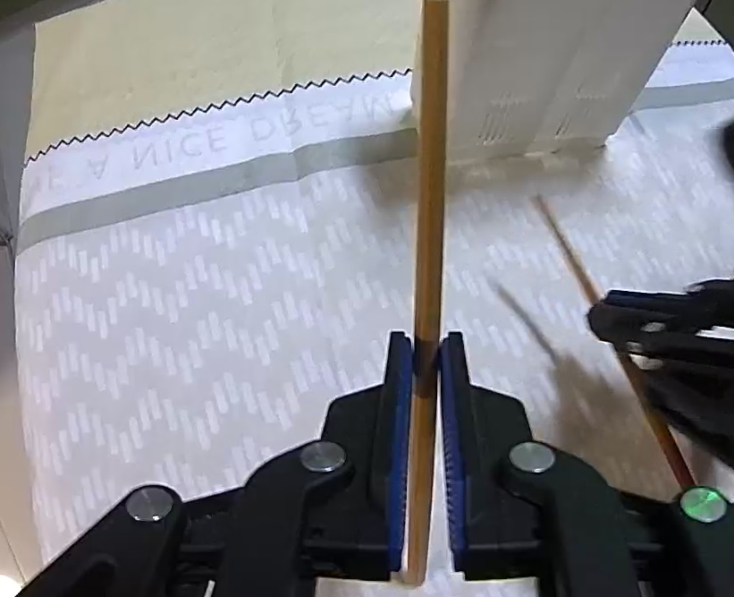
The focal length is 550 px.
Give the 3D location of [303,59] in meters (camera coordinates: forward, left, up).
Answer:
(0.364, 0.048, 0.168)

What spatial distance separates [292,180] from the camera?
323mm

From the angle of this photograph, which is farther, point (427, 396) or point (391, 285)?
point (391, 285)

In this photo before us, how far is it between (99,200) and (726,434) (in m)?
0.338

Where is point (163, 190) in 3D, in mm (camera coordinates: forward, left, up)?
(317, 126, 62)

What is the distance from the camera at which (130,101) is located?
0.344 meters

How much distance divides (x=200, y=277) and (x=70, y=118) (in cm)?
17.0

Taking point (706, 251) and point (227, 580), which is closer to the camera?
point (227, 580)

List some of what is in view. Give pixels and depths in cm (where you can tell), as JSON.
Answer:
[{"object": "white slotted utensil holder", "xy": [563, 48], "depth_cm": 24.3}, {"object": "pale wooden chopstick", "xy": [431, 183]}]

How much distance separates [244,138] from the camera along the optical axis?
334mm

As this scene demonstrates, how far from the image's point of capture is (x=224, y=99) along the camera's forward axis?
13.64 inches

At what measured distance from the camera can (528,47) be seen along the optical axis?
0.239 metres

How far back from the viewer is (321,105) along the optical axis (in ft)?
1.139

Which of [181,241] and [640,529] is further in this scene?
[181,241]

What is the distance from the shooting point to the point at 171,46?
1.206 feet

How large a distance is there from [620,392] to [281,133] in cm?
25.6

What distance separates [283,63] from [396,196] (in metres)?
0.137

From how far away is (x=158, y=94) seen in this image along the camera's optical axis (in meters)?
0.347
